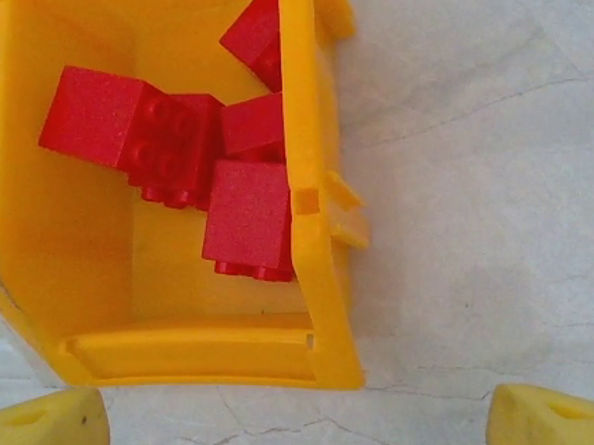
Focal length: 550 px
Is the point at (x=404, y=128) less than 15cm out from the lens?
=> No
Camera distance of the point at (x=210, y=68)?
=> About 24.8cm from the camera.
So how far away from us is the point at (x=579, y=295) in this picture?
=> Close to 19.3cm.
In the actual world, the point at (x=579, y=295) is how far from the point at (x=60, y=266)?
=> That's roughly 18.7cm.
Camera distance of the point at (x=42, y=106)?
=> I'd estimate 19.7cm.
